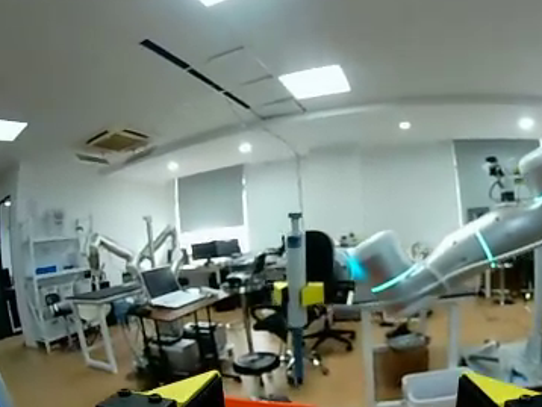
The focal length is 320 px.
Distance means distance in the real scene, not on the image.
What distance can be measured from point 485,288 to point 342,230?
2.421m

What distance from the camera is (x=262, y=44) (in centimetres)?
234.3

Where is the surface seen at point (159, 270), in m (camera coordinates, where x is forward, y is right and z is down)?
(2.337, -0.869, 0.473)

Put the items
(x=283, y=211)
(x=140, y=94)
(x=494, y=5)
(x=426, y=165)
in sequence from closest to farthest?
(x=494, y=5)
(x=140, y=94)
(x=426, y=165)
(x=283, y=211)

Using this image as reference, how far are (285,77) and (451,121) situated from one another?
2.421m

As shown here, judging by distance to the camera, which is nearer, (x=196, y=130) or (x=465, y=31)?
(x=465, y=31)

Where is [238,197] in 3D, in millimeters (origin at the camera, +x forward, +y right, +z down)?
(5899, -598, -118)

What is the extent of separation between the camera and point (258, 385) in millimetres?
2201

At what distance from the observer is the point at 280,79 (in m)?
2.889

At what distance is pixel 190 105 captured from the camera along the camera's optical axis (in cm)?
336.1

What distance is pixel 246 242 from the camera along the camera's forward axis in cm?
573.2

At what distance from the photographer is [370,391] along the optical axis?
61.97 inches

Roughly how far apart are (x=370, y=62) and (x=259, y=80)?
1.043 meters

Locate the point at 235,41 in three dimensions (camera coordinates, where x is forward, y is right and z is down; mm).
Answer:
(2270, -327, -1259)

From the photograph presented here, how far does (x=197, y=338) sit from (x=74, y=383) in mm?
1378

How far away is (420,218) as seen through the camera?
15.211 ft

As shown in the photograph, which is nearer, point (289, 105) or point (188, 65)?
point (188, 65)

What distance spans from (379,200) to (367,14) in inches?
135.03

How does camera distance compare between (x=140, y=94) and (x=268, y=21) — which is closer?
(x=268, y=21)

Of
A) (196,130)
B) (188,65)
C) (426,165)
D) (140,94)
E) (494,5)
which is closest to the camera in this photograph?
(494,5)

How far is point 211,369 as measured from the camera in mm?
2448

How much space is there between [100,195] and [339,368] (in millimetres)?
4584

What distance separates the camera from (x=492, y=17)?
1.634 m
